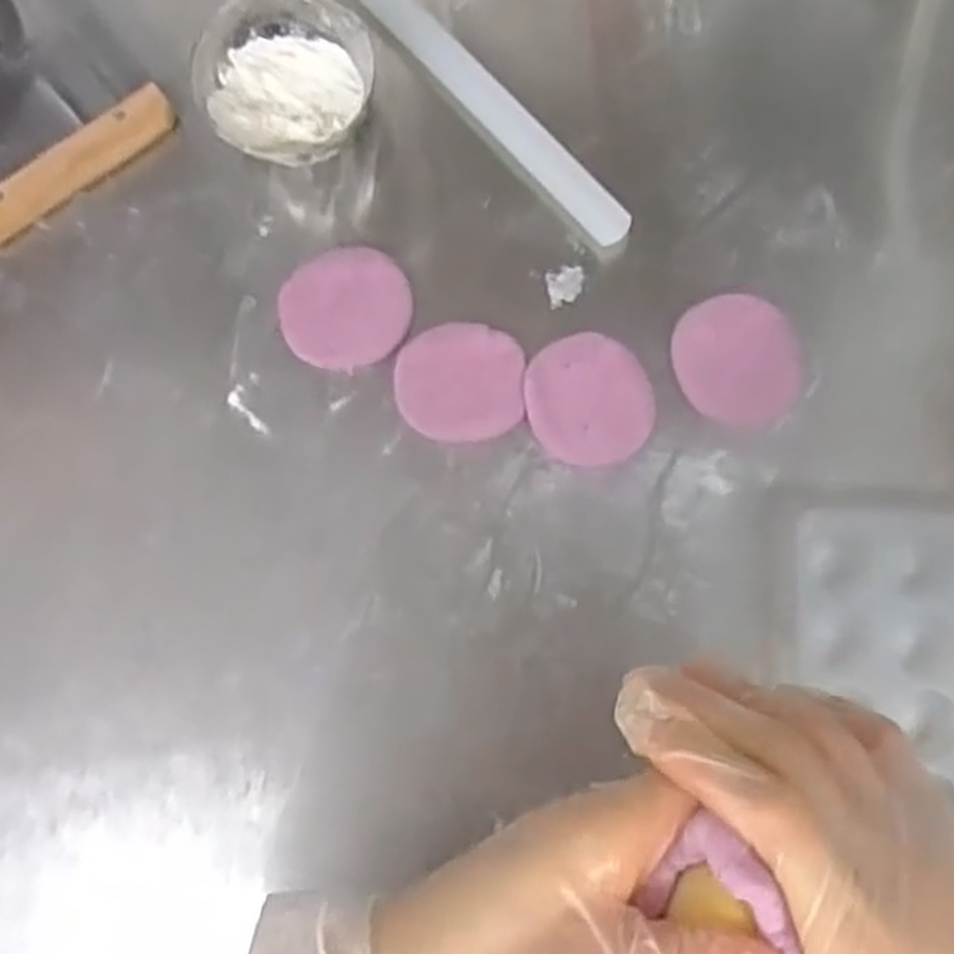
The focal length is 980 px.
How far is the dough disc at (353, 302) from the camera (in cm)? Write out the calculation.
Edge pixels: (277, 309), (413, 309)
Physical size ≈ 8.6 cm
Size in the image = 413 - 277 = 136 px
Depth = focal length * physical size / size in the image = 980 * 8.6 / 136 = 62.0 cm
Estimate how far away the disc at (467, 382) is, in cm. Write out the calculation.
Edge pixels: (393, 382), (523, 382)
Physical size ≈ 8.1 cm
Size in the image = 523 - 393 = 130 px
Depth = focal length * physical size / size in the image = 980 * 8.1 / 130 = 61.1 cm
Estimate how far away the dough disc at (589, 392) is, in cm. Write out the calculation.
Edge pixels: (590, 332), (591, 467)
Physical size ≈ 8.4 cm
Size in the image = sqrt((591 - 590)^2 + (467 - 332)^2) = 135 px
Depth = focal length * physical size / size in the image = 980 * 8.4 / 135 = 61.0 cm
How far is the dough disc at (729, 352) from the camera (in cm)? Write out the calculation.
Edge pixels: (737, 293), (737, 427)
Physical size ≈ 8.5 cm
Size in the image = 427 - 293 = 134 px
Depth = focal length * physical size / size in the image = 980 * 8.5 / 134 = 62.2 cm
